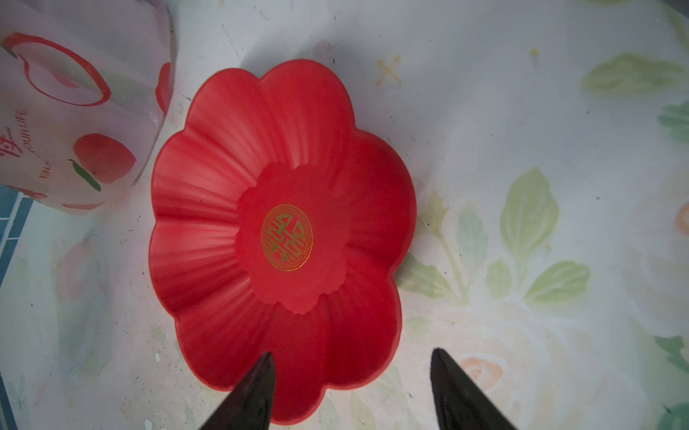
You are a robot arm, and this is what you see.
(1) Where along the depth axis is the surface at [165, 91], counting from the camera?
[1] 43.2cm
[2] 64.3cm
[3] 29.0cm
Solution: [3] 29.0cm
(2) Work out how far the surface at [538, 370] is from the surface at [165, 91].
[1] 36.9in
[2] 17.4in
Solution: [2] 17.4in
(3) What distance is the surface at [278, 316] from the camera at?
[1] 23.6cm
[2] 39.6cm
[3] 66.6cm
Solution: [1] 23.6cm
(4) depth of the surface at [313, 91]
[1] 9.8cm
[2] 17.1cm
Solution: [2] 17.1cm
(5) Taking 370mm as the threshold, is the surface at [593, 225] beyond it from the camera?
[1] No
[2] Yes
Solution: [1] No
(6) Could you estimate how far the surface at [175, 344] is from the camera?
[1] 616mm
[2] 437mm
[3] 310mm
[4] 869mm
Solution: [3] 310mm
